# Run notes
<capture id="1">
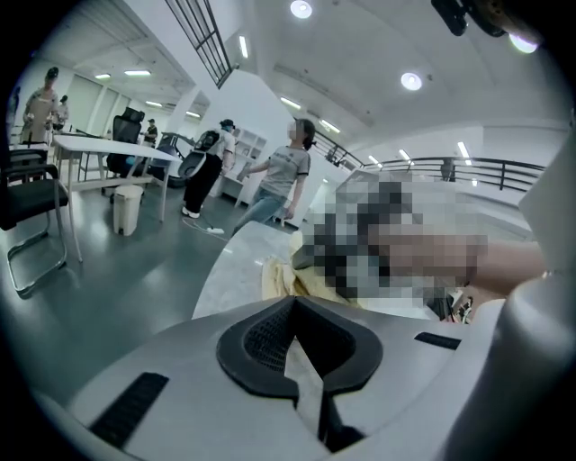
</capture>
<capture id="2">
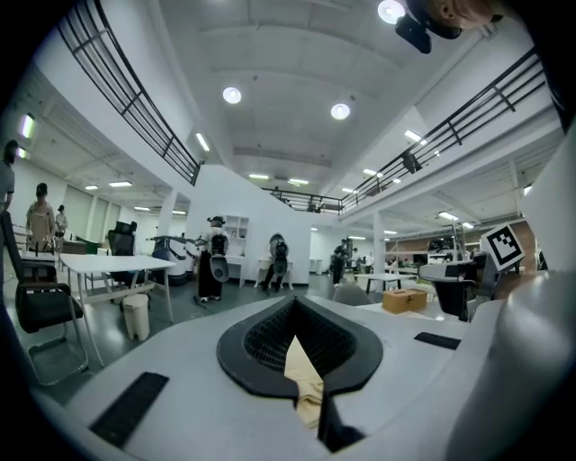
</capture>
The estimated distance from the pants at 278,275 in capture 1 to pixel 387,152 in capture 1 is 27.3 ft.
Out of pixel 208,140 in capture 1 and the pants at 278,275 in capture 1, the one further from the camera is pixel 208,140 in capture 1.
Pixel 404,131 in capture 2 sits 10.8 ft from the camera.
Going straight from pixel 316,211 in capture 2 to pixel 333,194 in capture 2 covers 10.2 ft.
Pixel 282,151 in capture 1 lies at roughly 3.8 ft from the camera.
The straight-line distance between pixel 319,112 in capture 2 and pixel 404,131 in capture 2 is 10.3 ft.
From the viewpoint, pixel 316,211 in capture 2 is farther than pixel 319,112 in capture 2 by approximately 7.3 ft.
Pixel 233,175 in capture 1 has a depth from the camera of 10.1 ft.
